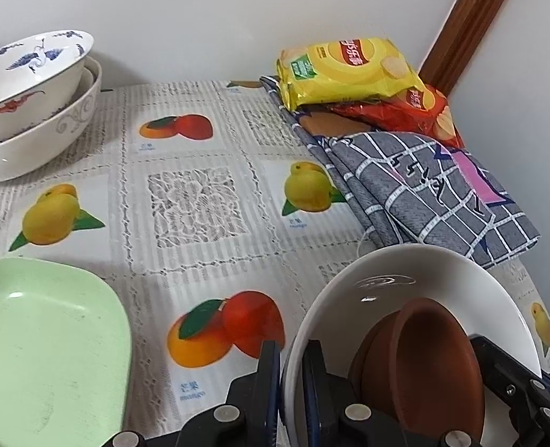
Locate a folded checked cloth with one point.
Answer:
(422, 196)

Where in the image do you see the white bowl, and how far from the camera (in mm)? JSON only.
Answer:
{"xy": [406, 270], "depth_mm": 132}

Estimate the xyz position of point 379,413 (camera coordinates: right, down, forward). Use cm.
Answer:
(2.6, 4.7, 6.9)

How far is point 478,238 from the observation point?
30.6 cm

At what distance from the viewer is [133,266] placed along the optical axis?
0.229 meters

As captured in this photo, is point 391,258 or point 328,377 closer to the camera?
point 328,377

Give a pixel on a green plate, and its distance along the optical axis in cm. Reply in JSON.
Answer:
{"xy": [35, 376], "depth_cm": 14.9}

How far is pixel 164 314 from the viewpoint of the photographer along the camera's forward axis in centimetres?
21.2

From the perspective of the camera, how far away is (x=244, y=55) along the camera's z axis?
44.0 centimetres

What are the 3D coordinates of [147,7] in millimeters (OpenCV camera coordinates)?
(-162, -282, 327)

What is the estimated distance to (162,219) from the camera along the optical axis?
0.262m

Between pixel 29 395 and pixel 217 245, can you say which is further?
pixel 217 245

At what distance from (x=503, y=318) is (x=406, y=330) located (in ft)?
0.183

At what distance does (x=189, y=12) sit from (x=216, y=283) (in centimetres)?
35.6

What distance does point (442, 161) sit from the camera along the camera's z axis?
0.360m

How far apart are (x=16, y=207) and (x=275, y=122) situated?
307mm

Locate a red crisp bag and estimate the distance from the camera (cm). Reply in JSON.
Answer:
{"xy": [416, 111], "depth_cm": 40.8}

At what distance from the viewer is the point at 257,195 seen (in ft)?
1.001

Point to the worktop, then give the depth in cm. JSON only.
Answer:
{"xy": [189, 217], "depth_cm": 27.0}

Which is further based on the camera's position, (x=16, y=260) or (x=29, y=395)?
(x=16, y=260)

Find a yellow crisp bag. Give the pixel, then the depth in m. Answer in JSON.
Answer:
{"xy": [342, 69], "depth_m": 0.372}

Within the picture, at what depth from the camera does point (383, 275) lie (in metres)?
0.128

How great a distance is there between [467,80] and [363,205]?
458 mm
